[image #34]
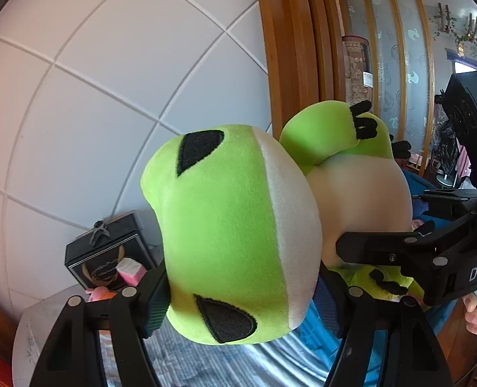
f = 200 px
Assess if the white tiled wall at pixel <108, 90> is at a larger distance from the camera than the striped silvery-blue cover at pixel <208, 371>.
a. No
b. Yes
b
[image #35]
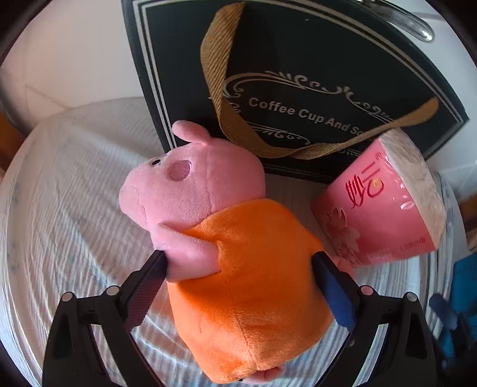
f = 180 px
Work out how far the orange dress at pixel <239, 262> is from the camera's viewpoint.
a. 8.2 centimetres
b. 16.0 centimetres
a
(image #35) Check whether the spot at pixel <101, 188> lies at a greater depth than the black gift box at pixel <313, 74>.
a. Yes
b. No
a
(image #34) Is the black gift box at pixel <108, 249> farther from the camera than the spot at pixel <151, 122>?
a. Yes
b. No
b
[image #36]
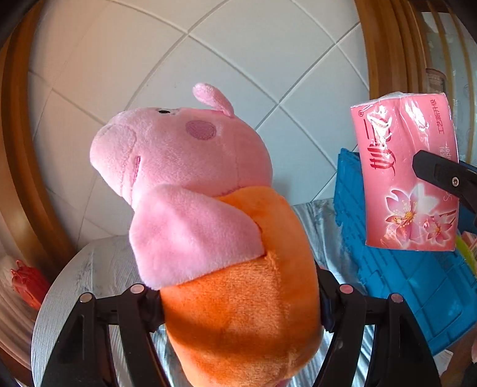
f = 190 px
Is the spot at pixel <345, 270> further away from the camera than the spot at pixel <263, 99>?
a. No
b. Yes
a
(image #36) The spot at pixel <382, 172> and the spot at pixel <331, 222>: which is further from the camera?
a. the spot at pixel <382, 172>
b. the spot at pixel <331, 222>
b
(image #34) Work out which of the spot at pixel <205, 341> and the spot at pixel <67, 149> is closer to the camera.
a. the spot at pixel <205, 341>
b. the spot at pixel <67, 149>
a
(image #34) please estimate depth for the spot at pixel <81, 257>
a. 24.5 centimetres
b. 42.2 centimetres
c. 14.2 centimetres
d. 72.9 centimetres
b
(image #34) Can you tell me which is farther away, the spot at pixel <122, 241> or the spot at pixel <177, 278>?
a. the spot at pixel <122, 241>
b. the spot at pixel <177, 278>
a
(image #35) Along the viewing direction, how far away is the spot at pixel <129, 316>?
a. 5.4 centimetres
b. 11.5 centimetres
a
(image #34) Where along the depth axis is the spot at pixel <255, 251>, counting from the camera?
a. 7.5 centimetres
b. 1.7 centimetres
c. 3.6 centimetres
a
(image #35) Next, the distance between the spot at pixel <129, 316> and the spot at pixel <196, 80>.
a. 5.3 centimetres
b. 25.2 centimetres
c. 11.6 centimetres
c
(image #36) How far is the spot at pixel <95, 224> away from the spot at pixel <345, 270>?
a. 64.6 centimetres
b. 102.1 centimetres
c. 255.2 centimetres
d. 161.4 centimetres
b
